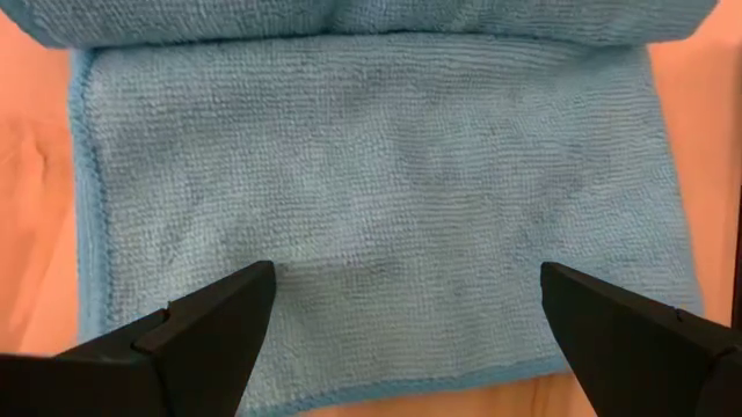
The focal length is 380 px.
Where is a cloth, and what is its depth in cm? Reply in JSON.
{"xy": [408, 162], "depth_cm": 11.9}
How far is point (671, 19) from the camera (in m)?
0.125
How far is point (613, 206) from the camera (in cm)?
13.4
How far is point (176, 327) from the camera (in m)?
0.066
